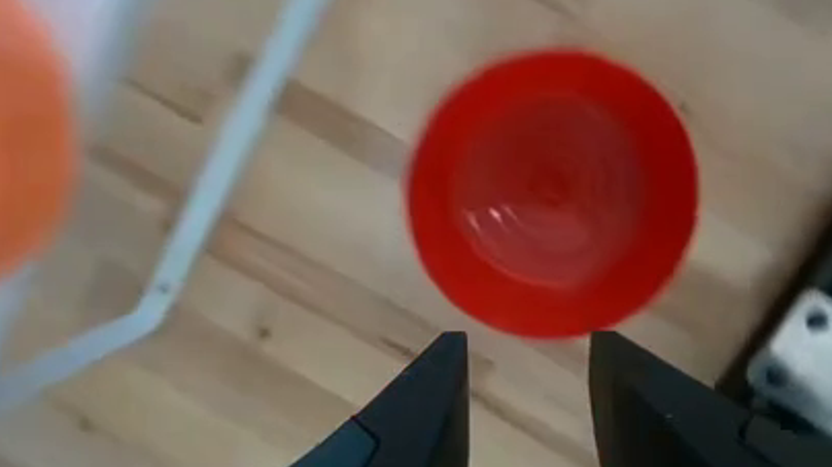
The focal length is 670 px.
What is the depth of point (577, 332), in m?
0.310
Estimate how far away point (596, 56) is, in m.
0.297
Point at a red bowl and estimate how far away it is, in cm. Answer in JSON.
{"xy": [550, 192], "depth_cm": 31.0}
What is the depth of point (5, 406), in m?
0.361
